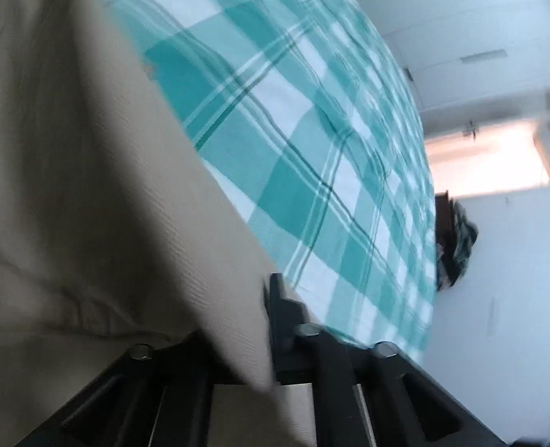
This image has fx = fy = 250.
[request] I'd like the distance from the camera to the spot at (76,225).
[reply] Relative to the camera, the spot at (76,225) sits at a depth of 4.3 inches.
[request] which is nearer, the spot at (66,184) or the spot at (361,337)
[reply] Out of the spot at (66,184) and the spot at (361,337), closest to the camera is the spot at (66,184).
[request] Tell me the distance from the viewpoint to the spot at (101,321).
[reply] Along the camera's viewing axis, the spot at (101,321) is 4.6 inches out.
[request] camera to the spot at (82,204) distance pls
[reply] Looking through the camera, the spot at (82,204) is about 4.3 inches away.
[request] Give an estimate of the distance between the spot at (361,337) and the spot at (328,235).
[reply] The real-world distance between the spot at (361,337) and the spot at (328,235) is approximately 8.2 inches.
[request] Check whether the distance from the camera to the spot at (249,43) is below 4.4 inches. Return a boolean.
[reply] false
